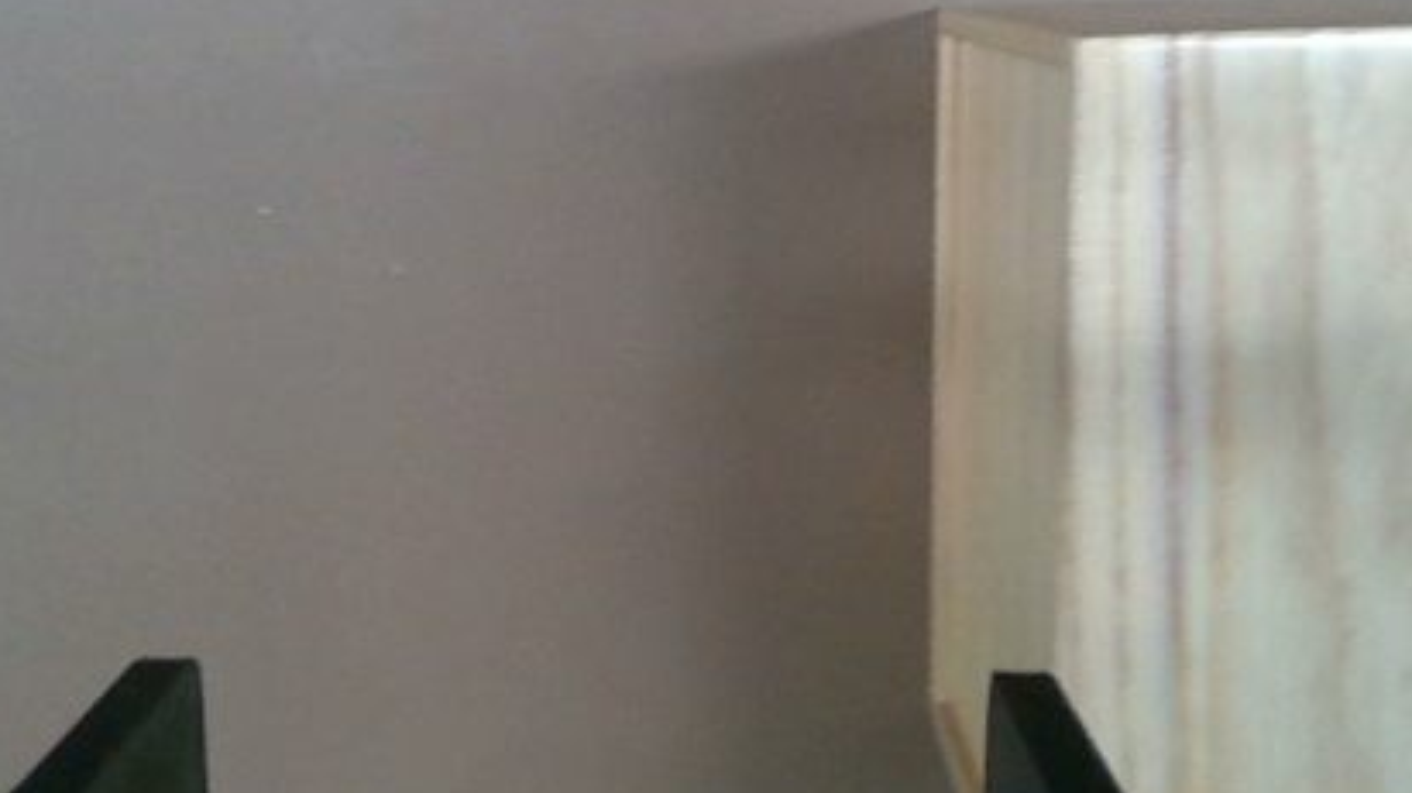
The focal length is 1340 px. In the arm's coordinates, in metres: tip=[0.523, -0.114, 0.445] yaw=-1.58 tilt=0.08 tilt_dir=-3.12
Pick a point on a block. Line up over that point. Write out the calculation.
Block: pixel (1351, 314)
Where the gripper would land: (655, 210)
Offset right in the picture: about 0.214 m
Offset up in the picture: about -0.004 m
Picture right, in the arm's axes = (cos(yaw), sin(yaw)) = (cos(-1.58), sin(-1.58)) = (-0.009, -1.000)
Picture up, in the arm's axes = (-sin(yaw), cos(yaw)) = (1.000, -0.009)
Move = offset right * picture right + offset up * picture up = 0.214 * (-0.009, -1.000) + (-0.004) * (1.000, -0.009) = (-0.006, -0.214) m
New position = tip + move = (0.523, -0.114) + (-0.006, -0.214) = (0.517, -0.328) m
Length of the move = sqrt((-0.006)^2 + (-0.214)^2) = 0.214 m
Already lined up (within 0.02 m)? 0.214 >= 0.02, so no
